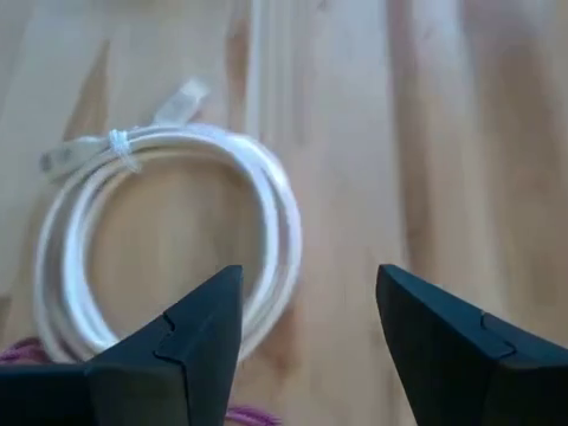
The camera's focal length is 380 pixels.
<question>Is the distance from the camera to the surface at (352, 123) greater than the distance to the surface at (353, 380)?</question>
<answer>Yes.</answer>
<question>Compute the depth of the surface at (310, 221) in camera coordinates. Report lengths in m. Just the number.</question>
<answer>0.213</answer>
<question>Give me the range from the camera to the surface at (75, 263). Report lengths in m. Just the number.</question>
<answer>0.209</answer>
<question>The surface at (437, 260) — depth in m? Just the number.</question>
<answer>0.197</answer>
